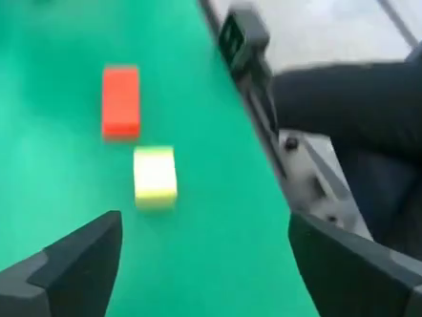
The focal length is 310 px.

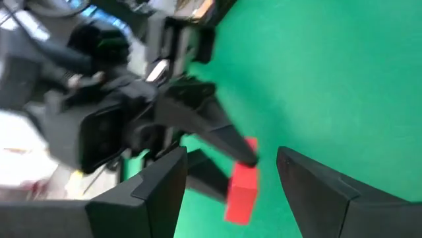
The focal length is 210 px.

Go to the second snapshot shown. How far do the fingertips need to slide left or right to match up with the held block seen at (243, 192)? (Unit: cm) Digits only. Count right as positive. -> 0.9
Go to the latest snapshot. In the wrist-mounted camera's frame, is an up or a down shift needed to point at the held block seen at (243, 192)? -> down
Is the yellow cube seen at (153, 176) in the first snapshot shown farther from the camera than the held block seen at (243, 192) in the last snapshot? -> Yes.
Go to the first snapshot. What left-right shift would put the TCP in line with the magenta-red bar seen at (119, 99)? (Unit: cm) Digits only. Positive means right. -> -6.1
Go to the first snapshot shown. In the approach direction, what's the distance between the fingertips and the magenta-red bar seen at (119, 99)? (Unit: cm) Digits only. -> 18.1
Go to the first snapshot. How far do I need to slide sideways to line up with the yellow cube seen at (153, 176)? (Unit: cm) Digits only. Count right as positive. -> -2.8
